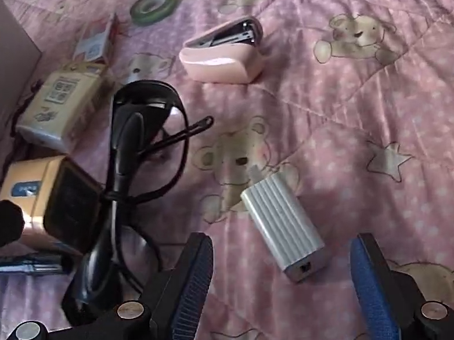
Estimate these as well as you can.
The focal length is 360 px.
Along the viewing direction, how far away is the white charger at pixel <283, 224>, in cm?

About 15.1 centimeters

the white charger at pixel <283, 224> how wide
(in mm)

About 21 millimeters

